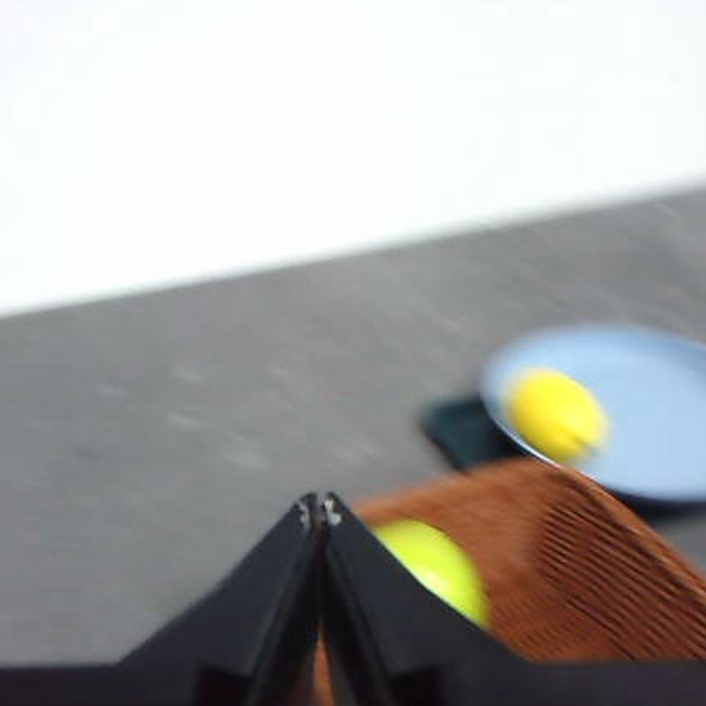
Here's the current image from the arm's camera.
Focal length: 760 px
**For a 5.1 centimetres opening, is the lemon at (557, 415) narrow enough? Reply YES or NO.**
NO

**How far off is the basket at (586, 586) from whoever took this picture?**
42.3 centimetres

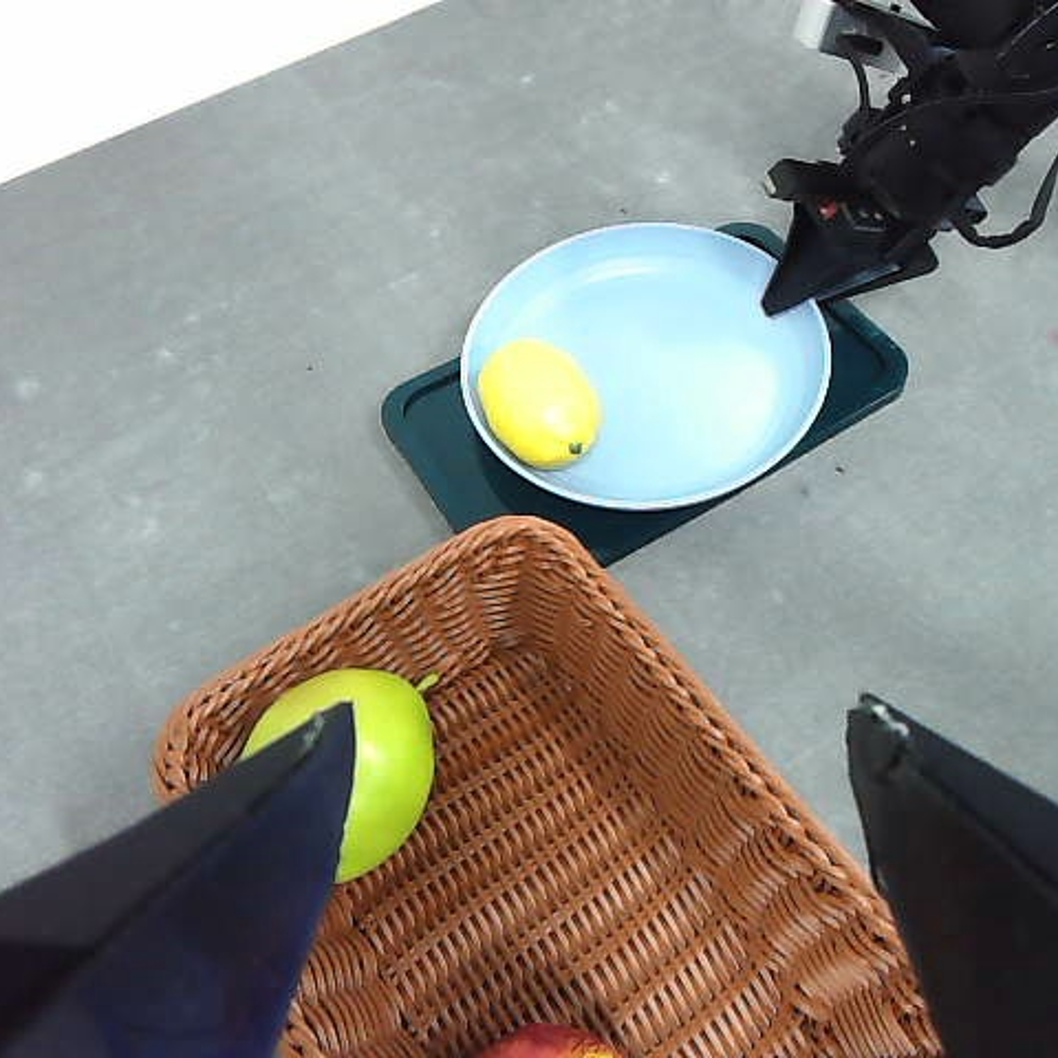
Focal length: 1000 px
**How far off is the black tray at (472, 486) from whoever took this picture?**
54.5 centimetres

